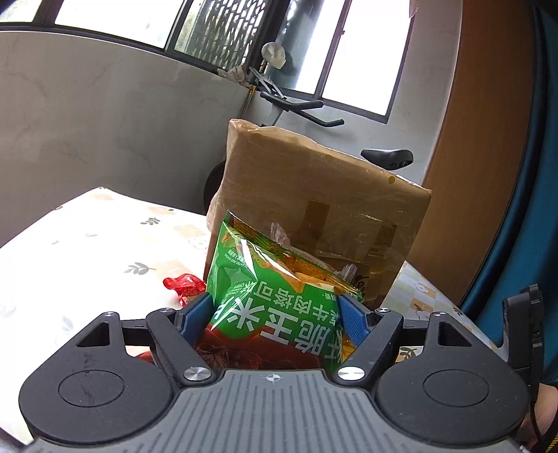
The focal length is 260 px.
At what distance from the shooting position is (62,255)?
0.291m

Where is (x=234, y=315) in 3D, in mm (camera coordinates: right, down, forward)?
(-19, 34, 109)

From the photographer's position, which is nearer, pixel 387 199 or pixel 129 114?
pixel 387 199

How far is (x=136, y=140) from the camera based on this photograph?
1.084 m

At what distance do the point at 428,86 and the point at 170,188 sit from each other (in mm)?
1612

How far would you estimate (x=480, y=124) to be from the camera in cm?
58.4

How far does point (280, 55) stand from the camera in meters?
1.538

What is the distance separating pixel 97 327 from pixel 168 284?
253 millimetres

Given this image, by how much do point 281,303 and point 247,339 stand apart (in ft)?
0.073

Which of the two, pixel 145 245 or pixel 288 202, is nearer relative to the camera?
pixel 288 202

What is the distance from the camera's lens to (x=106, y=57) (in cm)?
73.6

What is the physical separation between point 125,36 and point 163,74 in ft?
1.129

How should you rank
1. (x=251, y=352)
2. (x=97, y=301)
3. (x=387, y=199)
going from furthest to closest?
(x=387, y=199)
(x=97, y=301)
(x=251, y=352)

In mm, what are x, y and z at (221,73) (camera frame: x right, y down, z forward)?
(-364, -1060, 1445)

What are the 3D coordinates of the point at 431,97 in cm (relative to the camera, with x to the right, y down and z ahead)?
(86.5, -78.4, 114.1)

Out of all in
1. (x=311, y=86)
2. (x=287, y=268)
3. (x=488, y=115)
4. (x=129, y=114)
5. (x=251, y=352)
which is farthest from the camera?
(x=311, y=86)

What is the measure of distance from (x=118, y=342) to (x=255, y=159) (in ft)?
0.794

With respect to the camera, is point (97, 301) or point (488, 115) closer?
point (97, 301)

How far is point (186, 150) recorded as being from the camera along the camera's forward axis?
1.409m

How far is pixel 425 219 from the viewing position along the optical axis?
0.748m

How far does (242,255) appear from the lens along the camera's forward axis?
0.428 feet

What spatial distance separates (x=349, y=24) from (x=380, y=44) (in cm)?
28.2

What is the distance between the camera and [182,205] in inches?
61.86
